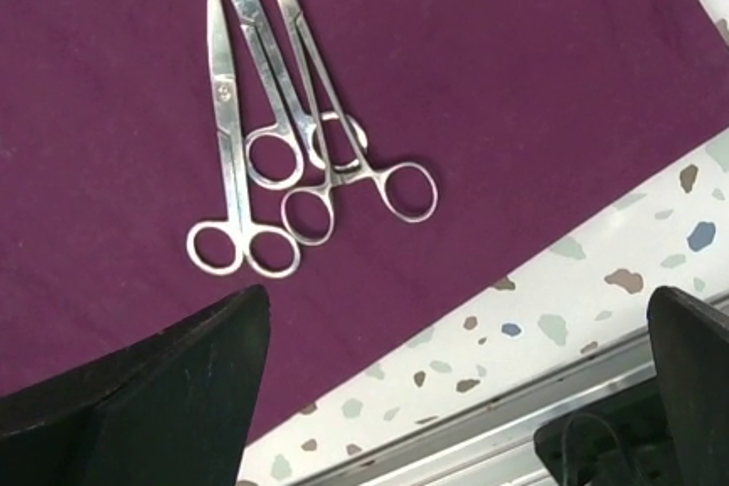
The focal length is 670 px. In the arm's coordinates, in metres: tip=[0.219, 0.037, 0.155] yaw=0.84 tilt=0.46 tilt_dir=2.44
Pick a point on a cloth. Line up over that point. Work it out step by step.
Cloth: at (516, 37)
Going straight down, the gripper lands at: (467, 125)
Gap right in the picture: about 0.020 m
Gap up in the picture: about 0.036 m
Picture right, in the arm's axes = (cos(yaw), sin(yaw)) = (cos(0.84), sin(0.84)) = (0.667, 0.745)
Picture up, in the arm's axes = (-sin(yaw), cos(yaw)) = (-0.745, 0.667)
Move = gap right * picture right + gap up * picture up = 0.020 * (0.667, 0.745) + 0.036 * (-0.745, 0.667) = (-0.013, 0.039) m
Goal = tip + move = (0.219, 0.037) + (-0.013, 0.039) = (0.206, 0.076) m
Length of the move = sqrt((-0.013)^2 + 0.039^2) = 0.041 m
Lined up before moving (within 0.02 m)? 0.041 >= 0.02, so no
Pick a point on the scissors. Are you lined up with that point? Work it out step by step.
Scissors: at (239, 229)
Going straight down, the gripper lands at: (467, 125)
Gap right in the picture: about -0.105 m
Gap up in the picture: about -0.048 m
Picture right, in the arm's axes = (cos(yaw), sin(yaw)) = (cos(0.84), sin(0.84)) = (0.667, 0.745)
Picture up, in the arm's axes = (-sin(yaw), cos(yaw)) = (-0.745, 0.667)
Move = gap right * picture right + gap up * picture up = -0.105 * (0.667, 0.745) + (-0.048) * (-0.745, 0.667) = (-0.034, -0.110) m
Goal = tip + move = (0.219, 0.037) + (-0.034, -0.110) = (0.185, -0.073) m
Length of the move = sqrt((-0.034)^2 + (-0.110)^2) = 0.115 m
Lined up (within 0.02 m)? 0.115 >= 0.02, so no
